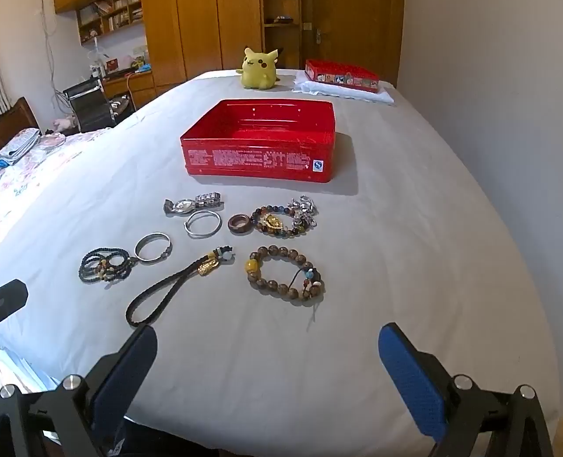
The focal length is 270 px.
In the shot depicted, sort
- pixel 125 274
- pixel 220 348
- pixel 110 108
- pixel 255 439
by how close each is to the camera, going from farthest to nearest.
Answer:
pixel 110 108 → pixel 125 274 → pixel 220 348 → pixel 255 439

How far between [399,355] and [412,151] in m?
0.554

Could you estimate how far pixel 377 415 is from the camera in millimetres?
178

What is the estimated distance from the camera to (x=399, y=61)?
89.58 inches

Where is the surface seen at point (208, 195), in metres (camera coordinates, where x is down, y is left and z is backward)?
(-0.048, 0.103, -0.373)

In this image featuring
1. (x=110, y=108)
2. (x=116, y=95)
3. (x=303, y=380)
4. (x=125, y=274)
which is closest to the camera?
(x=303, y=380)

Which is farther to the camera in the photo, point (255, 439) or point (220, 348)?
point (220, 348)

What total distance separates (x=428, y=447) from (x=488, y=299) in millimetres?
200

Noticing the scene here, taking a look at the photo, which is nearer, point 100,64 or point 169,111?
point 169,111

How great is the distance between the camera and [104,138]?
62.5 centimetres

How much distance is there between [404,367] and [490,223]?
43.2 centimetres

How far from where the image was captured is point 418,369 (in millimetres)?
71

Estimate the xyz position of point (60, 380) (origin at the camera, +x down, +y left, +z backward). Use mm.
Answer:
(157, 236, -179)

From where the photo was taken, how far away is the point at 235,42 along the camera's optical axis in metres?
1.915

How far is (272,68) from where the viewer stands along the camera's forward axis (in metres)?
0.831

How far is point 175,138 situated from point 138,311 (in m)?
0.443

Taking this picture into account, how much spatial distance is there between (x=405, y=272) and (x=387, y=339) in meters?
0.219

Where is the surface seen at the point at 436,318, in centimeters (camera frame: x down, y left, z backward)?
(9.3, -16.9, -24.6)

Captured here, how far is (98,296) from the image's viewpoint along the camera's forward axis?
0.258 meters

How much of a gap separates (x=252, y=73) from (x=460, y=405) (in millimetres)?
982

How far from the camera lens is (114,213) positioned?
1.206 ft

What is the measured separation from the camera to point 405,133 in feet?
2.021
